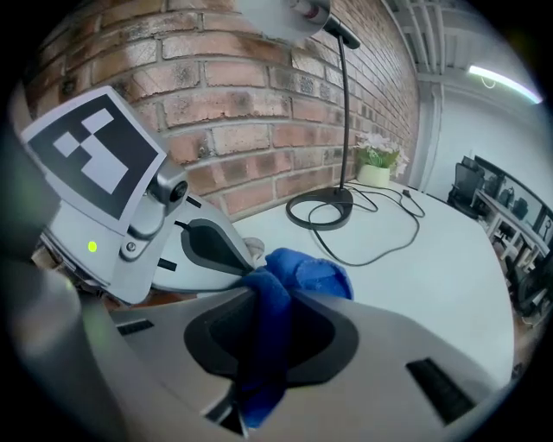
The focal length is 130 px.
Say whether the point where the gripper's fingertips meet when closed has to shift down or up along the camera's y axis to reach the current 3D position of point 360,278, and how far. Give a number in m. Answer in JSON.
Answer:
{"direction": "down", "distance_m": 0.025}

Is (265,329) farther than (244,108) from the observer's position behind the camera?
No

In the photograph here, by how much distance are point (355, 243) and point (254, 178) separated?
23.1 cm

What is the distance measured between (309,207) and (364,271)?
19.0cm

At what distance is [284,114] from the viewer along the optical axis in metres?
0.229

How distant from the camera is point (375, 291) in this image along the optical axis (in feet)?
0.418

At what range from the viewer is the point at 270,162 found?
26.6 centimetres

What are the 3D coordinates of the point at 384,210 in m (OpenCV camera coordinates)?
(0.287, -0.026, 0.281)

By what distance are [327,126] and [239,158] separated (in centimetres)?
27.3

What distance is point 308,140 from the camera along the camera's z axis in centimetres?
29.3

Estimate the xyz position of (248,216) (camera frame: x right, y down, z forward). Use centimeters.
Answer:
(-6.1, -0.9, 29.4)

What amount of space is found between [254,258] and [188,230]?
11.5cm

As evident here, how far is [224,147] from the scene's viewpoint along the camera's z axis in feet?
0.664

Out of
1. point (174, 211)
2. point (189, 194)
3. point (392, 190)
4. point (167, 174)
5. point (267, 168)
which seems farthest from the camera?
point (392, 190)

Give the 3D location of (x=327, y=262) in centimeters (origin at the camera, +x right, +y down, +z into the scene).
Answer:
(5.0, 3.9, 11.3)

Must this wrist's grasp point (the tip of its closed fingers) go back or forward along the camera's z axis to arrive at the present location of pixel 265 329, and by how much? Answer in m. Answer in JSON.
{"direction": "back", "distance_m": 0.025}

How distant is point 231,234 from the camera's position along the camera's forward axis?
0.441ft

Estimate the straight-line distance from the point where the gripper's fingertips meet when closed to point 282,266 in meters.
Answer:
0.019

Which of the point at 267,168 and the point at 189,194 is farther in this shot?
the point at 267,168

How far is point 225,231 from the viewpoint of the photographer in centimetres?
13.0

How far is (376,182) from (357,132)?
0.205 metres

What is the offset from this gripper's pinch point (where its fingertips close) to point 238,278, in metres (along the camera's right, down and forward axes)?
(-0.028, 0.002, 0.007)

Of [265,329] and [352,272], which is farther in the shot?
[352,272]

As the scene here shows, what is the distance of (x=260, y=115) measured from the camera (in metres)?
0.207

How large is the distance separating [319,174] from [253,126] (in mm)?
239

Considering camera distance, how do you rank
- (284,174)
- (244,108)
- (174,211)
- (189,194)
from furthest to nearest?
(284,174)
(244,108)
(189,194)
(174,211)

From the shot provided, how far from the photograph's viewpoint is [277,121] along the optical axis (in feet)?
0.755
